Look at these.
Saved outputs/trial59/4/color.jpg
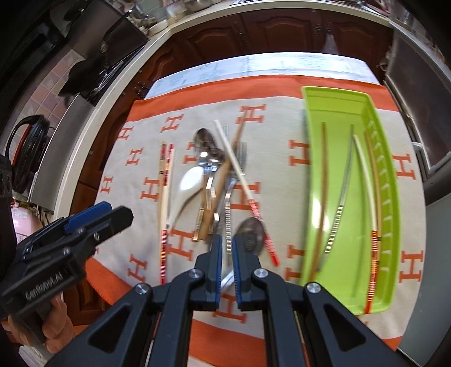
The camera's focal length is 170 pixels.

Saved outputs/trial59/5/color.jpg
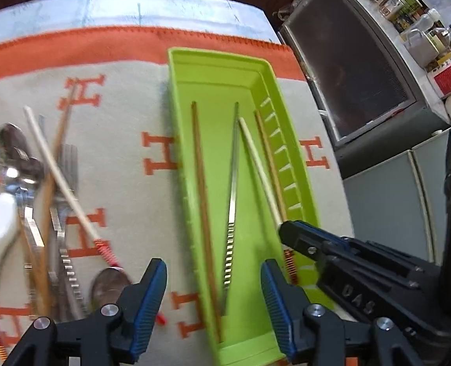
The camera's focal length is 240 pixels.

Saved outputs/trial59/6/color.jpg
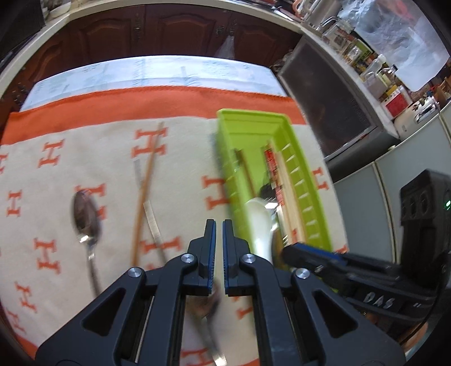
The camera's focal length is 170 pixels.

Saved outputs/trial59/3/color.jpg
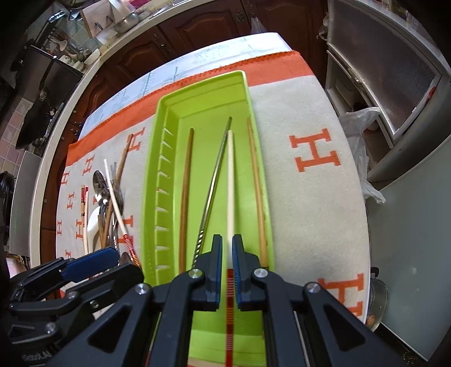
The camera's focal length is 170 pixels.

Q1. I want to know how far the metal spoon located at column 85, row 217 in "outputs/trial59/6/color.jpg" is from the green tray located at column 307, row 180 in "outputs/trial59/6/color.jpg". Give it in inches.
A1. 11

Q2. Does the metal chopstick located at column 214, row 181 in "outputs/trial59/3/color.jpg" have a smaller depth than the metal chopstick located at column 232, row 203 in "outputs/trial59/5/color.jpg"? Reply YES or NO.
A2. YES

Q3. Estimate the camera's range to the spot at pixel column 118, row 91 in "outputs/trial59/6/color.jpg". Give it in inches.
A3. 9

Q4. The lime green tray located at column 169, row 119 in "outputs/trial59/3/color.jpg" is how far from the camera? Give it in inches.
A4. 8

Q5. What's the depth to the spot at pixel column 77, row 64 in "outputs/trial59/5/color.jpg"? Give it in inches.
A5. 8

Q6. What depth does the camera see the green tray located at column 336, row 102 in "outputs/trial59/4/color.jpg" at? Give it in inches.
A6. 8

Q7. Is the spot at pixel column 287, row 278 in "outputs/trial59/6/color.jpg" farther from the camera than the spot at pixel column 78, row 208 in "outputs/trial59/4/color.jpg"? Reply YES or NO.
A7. NO

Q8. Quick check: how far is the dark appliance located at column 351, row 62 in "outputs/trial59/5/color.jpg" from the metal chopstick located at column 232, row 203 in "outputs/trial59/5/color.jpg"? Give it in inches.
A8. 24

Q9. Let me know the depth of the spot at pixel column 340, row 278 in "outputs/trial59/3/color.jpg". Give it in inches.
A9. 4

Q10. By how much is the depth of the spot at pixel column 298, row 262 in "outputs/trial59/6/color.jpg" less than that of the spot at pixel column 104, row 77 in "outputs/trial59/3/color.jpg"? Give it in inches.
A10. 16

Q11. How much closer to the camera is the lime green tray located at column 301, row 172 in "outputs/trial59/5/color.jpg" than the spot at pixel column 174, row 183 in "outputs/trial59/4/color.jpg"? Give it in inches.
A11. 2

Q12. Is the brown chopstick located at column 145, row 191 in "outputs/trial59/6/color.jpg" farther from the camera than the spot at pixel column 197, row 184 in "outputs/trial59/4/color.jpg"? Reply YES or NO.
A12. NO

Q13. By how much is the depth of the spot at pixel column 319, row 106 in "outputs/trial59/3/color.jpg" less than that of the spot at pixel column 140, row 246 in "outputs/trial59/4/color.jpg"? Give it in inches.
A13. 4

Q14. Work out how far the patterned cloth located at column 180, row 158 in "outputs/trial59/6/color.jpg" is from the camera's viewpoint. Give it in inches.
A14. 8

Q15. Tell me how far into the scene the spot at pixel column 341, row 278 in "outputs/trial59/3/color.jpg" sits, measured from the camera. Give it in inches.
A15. 4

